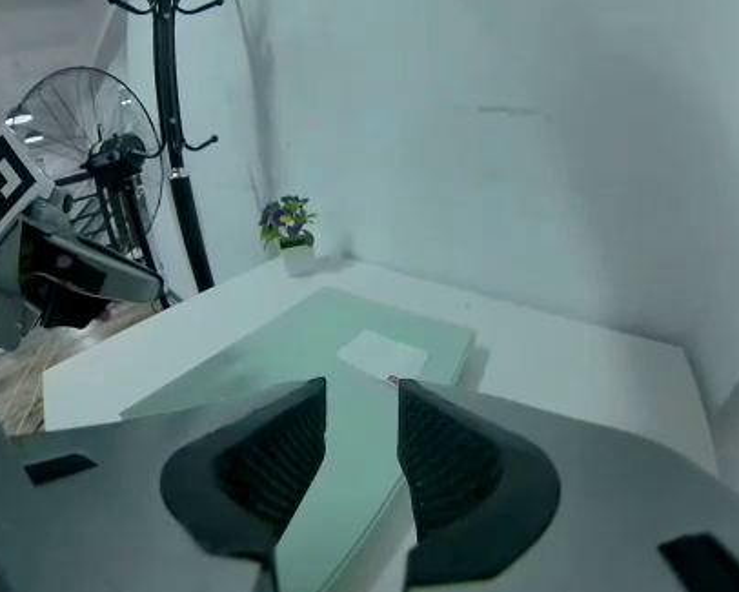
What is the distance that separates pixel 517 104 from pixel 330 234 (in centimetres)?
45.1

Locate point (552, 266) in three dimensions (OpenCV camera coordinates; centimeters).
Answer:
(28.2, -3.7, 38.0)

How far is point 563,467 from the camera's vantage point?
5.4 centimetres

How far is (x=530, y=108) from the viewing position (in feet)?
0.97

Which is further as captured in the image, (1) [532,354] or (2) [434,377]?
(1) [532,354]

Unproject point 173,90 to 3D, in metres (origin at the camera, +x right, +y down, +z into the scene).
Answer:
(-0.432, -0.431, 0.416)

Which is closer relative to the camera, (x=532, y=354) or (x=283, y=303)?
(x=532, y=354)

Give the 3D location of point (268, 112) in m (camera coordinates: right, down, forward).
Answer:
(-0.249, -0.440, 0.551)

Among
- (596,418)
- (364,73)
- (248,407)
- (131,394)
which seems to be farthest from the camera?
(364,73)

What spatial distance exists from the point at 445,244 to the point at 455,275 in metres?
0.06

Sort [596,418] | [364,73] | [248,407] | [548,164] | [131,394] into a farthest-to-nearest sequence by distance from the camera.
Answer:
[364,73] → [548,164] → [131,394] → [596,418] → [248,407]

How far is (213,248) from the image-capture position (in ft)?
3.33

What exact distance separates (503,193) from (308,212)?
1.416 feet

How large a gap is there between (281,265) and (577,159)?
57.4 cm

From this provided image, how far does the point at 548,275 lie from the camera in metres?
0.39

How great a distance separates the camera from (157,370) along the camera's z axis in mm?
323

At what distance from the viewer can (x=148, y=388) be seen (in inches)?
11.61

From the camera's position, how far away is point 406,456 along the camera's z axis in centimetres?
10.8

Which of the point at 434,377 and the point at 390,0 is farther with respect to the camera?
the point at 390,0

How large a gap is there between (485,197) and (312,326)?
321 mm

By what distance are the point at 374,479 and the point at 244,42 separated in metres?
0.90

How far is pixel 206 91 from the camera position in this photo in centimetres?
65.4

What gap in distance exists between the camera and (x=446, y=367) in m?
0.28
